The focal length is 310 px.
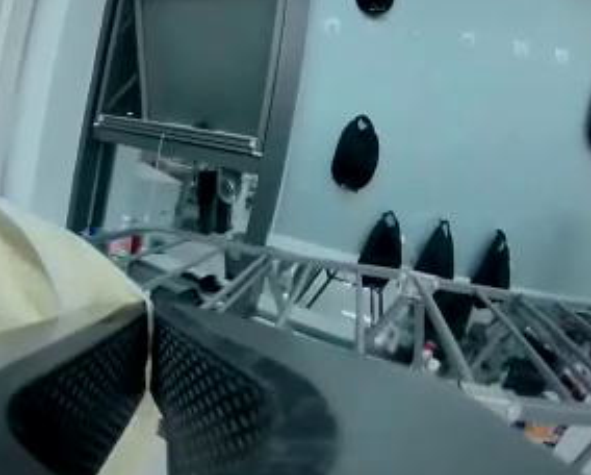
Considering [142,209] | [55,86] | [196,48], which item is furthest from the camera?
[142,209]

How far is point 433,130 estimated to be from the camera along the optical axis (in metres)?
1.115

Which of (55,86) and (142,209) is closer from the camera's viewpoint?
(55,86)

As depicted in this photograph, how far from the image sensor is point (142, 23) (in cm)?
119.2

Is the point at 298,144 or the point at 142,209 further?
the point at 142,209

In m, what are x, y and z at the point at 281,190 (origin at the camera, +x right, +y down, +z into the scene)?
(-0.044, -0.165, 1.166)

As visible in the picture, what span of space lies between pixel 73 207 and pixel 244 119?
0.930m

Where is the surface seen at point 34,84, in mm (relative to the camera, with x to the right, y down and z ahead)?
(-1052, -609, 885)

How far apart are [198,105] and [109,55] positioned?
503 mm

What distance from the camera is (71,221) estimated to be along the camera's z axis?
1.269 meters

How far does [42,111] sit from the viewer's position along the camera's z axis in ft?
2.976

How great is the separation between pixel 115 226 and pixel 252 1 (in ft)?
4.354

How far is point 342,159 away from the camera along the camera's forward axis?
1.139 meters

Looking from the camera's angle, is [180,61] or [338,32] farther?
[180,61]

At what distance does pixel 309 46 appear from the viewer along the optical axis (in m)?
1.093

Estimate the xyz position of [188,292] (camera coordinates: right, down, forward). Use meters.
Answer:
(-0.415, 0.239, 1.271)

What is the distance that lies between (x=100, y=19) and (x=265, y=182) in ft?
3.583

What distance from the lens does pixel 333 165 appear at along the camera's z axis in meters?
1.166

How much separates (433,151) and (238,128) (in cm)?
78.8

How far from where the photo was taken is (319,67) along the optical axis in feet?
3.635

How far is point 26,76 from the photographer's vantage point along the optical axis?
0.884 meters

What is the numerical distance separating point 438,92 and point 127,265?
1420 mm

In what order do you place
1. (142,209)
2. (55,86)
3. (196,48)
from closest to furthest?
(55,86) → (196,48) → (142,209)
